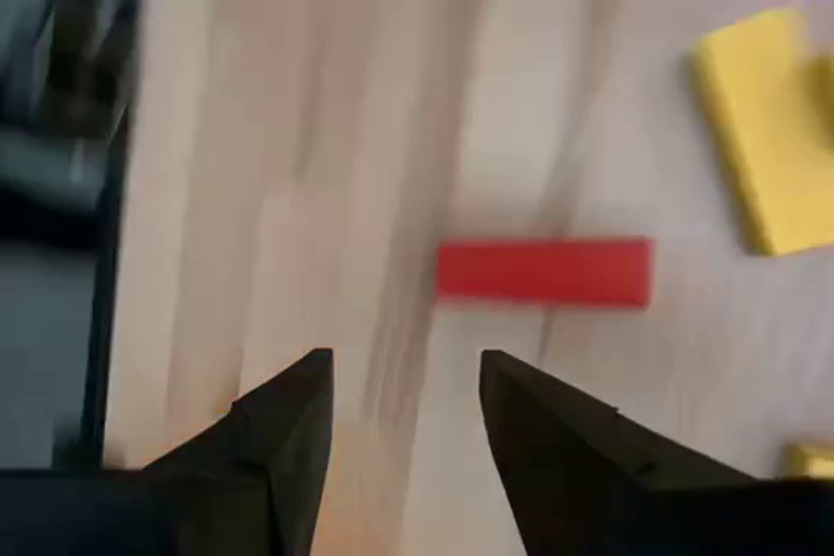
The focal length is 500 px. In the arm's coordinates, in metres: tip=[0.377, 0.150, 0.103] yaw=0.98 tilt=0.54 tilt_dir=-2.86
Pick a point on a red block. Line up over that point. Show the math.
Red block: at (541, 271)
Where the gripper would land: (499, 322)
Gap right in the image ≈ 0.017 m
Gap up in the image ≈ 0.021 m
Image right, in the arm's axes = (cos(yaw), sin(yaw)) = (cos(0.98), sin(0.98)) = (0.557, 0.830)
Image up, in the arm's axes = (-sin(yaw), cos(yaw)) = (-0.830, 0.557)
Move = gap right · image right + gap up · image up = 0.017 · (0.557, 0.830) + 0.021 · (-0.830, 0.557) = (-0.008, 0.026) m
Target = tip + move = (0.377, 0.150) + (-0.008, 0.026) = (0.369, 0.176) m
Distance to move = √((-0.008)² + 0.026²) = 0.027 m
Lined up to begin with (within 0.02 m)? 0.027 ≥ 0.02, so no
